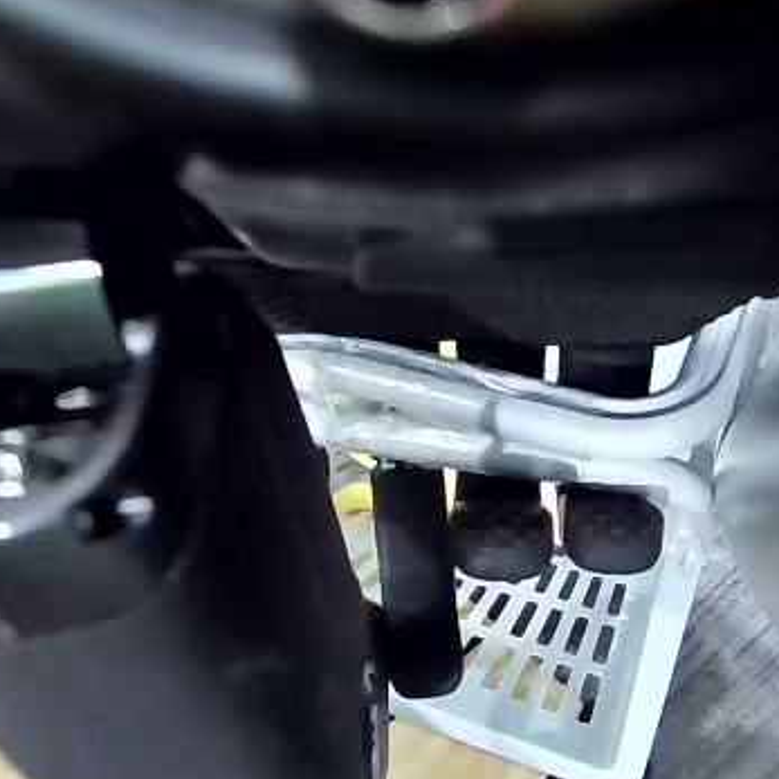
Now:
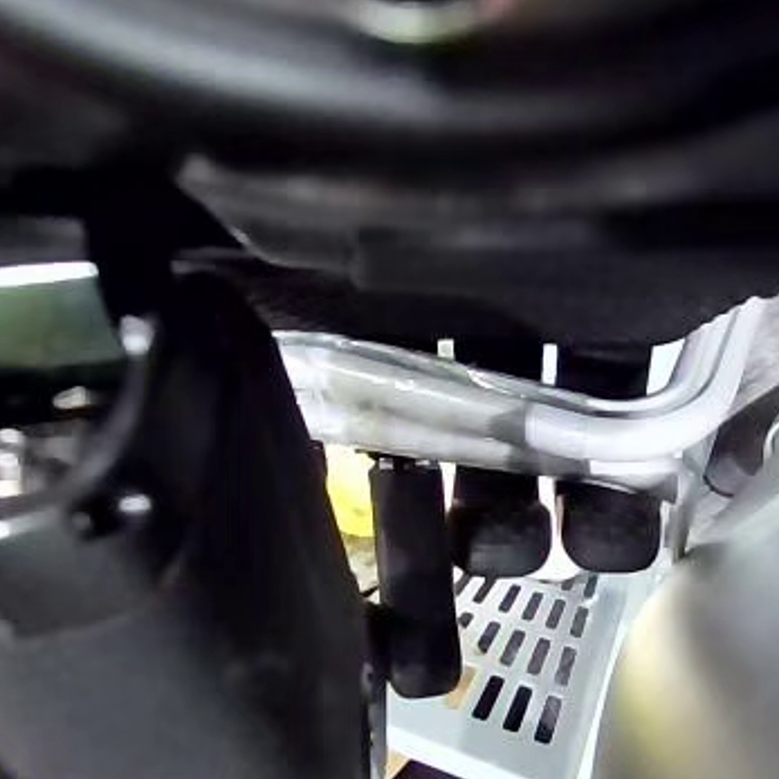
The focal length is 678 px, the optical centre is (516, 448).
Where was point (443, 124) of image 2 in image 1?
moved
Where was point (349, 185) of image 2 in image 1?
on the gripper
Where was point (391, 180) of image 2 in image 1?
on the gripper
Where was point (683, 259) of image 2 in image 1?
on the gripper
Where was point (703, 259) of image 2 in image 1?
on the gripper
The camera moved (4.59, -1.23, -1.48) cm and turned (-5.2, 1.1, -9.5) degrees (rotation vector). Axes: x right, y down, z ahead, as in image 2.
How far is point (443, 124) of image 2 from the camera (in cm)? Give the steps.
Same point in image 1: it moved, so can't triangulate
Depth by eye ≈ 4.5 cm
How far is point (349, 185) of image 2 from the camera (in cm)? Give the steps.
Same point in image 1: it moves with the camera, so can't triangulate
Depth by eye ≈ 4.8 cm
